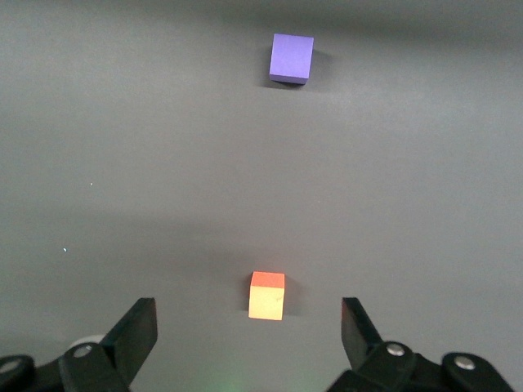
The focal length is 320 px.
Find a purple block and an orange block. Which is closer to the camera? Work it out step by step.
Purple block: pixel (291, 59), depth ≈ 48.3 cm
Orange block: pixel (268, 296), depth ≈ 55.9 cm
Comparison: 48.3 < 55.9
Closer to the camera: purple block
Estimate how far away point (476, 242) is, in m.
0.580
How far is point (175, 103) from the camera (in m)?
0.564
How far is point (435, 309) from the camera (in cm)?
60.9
